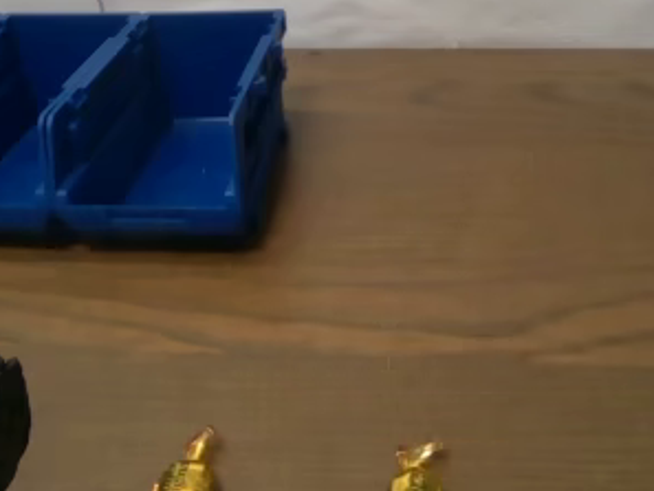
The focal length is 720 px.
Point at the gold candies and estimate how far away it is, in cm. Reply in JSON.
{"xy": [190, 485], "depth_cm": 26.1}
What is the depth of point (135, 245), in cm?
39.7
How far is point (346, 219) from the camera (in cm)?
41.4
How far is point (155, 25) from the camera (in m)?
0.479
